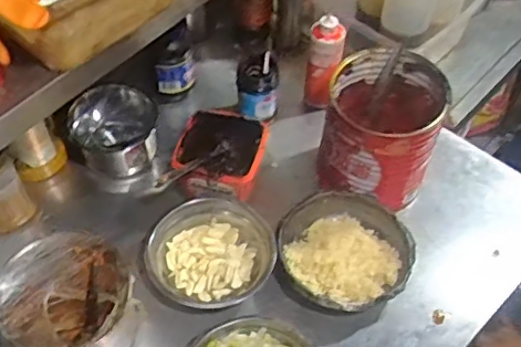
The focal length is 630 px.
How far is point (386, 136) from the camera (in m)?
0.800
